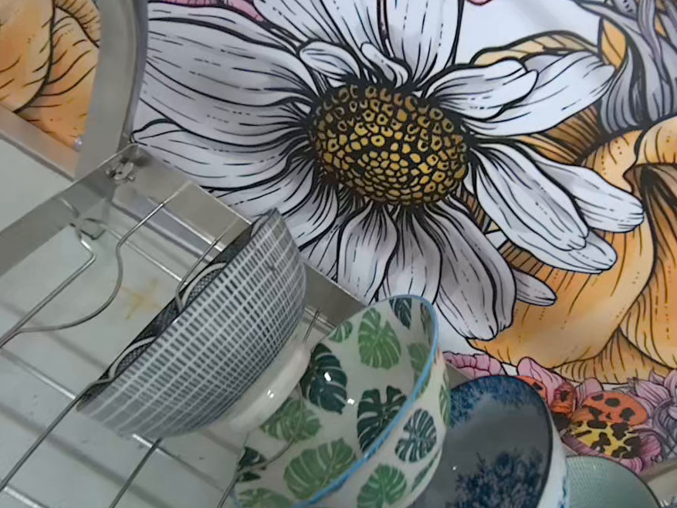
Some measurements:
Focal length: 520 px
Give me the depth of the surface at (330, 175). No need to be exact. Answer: About 0.36 m.
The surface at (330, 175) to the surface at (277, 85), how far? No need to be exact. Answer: About 0.06 m.
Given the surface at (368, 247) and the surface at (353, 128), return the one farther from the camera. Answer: The surface at (368, 247).
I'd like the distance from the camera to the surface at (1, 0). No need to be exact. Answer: About 0.36 m.
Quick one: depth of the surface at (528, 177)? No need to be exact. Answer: About 0.32 m.
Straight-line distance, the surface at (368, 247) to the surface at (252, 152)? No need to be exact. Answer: About 0.10 m.
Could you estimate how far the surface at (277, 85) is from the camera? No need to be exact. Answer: About 0.34 m.
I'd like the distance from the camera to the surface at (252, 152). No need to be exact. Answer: About 0.37 m.
